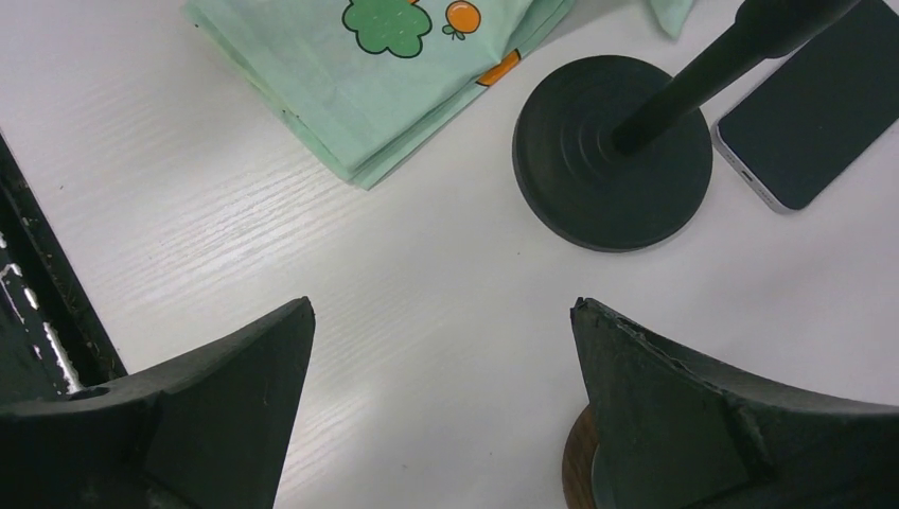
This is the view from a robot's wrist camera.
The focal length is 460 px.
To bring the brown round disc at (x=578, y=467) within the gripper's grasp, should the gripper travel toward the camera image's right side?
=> yes
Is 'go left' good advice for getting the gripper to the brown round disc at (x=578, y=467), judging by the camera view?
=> no
